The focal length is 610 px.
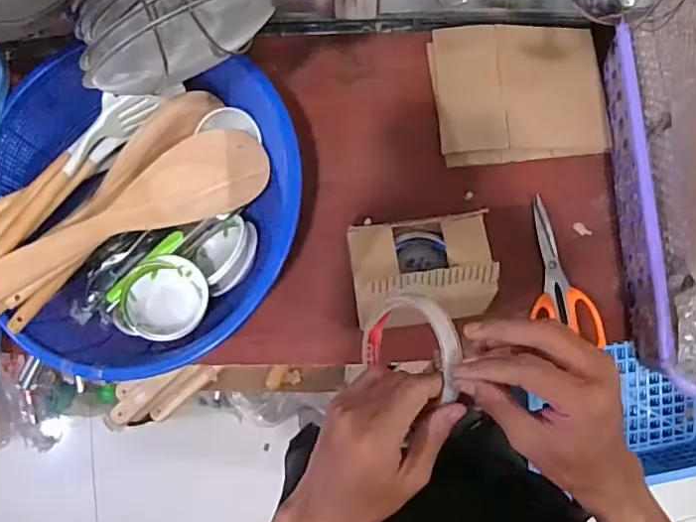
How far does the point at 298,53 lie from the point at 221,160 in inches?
8.19

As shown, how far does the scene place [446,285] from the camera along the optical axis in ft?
1.82

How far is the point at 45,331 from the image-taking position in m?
0.58

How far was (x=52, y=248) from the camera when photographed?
515 millimetres

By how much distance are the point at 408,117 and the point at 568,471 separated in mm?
463

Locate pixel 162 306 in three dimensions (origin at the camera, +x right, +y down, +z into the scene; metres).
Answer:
(-0.183, 0.048, 0.584)

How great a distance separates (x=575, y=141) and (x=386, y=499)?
0.48 metres

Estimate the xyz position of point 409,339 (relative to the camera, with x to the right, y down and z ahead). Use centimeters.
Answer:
(4.7, 6.1, 47.1)

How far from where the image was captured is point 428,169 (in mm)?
679

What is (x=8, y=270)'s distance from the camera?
1.618 ft

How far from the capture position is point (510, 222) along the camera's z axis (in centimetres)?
66.1

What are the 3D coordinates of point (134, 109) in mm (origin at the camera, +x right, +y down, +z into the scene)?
(-210, -143, 559)

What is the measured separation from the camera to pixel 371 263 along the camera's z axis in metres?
0.57

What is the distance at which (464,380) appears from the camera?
1.143ft

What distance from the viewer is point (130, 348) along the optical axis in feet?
1.98
